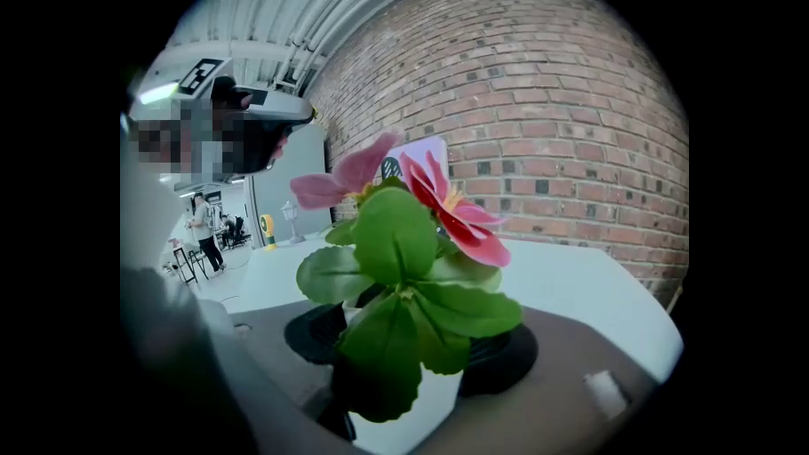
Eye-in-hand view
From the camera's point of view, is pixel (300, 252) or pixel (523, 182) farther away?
pixel (300, 252)

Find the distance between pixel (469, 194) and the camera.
roughly 42.9 cm

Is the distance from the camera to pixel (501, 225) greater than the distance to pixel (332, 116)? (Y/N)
N

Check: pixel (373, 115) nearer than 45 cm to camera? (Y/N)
N

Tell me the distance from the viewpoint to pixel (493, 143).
roughly 34.1 cm

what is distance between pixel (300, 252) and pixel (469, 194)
roughly 61.8 cm

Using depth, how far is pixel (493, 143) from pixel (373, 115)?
roughly 60.2 cm

